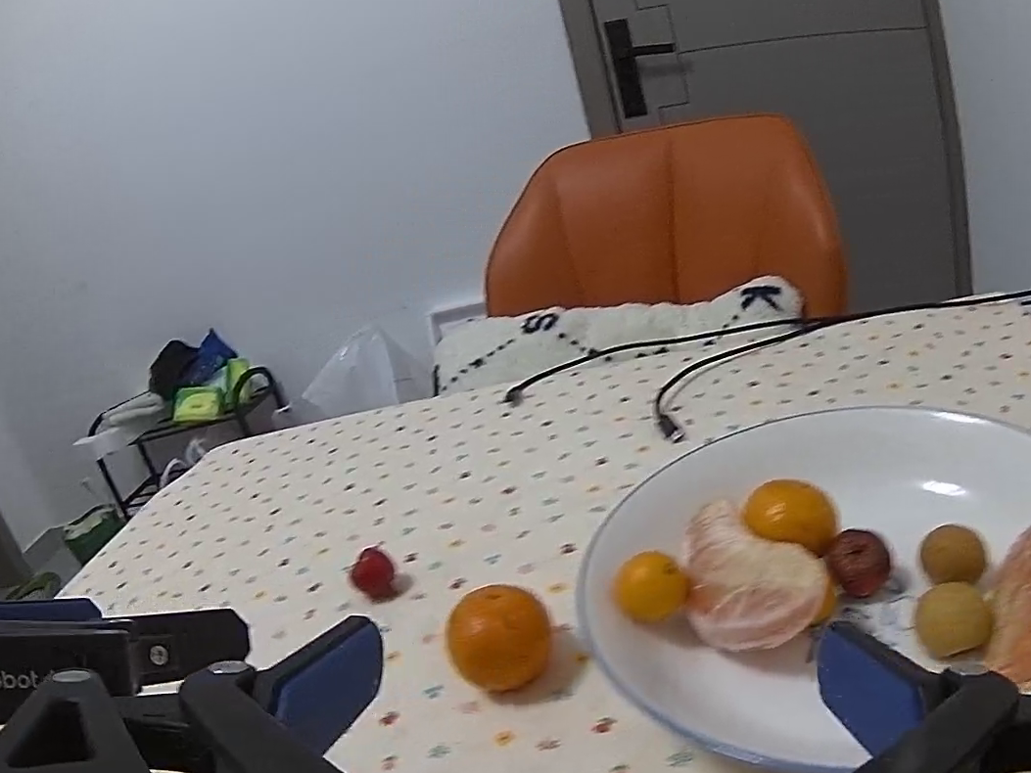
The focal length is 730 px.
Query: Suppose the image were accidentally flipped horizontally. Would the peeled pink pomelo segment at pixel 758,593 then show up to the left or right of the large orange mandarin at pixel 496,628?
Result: left
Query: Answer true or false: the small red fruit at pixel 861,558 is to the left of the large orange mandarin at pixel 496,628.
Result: false
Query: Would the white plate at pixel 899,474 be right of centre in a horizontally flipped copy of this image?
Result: no
